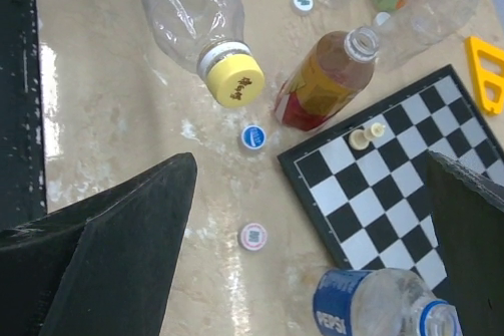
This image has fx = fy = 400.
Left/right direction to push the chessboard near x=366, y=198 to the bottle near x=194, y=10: left.
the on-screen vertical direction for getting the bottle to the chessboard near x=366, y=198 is down
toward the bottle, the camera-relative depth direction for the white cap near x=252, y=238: closer
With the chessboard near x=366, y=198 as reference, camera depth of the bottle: closer.
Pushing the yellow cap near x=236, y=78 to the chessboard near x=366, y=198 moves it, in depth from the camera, farther
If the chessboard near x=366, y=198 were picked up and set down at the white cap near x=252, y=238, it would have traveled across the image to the left.
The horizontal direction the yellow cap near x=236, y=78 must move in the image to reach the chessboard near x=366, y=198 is right.
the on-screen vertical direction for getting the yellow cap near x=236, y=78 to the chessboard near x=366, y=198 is down
